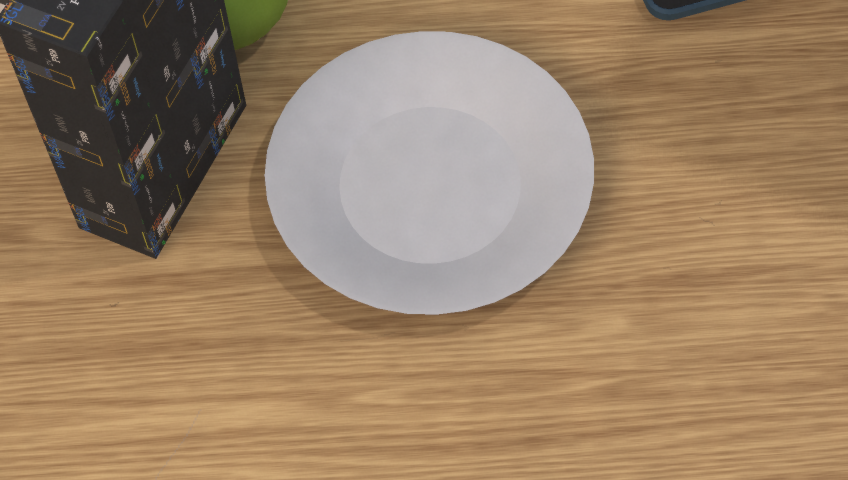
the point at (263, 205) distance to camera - 0.820 m
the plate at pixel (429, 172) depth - 0.822 m
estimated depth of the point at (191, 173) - 0.811 m
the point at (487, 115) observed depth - 0.834 m
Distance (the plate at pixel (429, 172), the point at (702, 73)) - 0.140 m
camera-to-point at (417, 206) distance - 0.813 m
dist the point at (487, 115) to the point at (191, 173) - 0.139 m
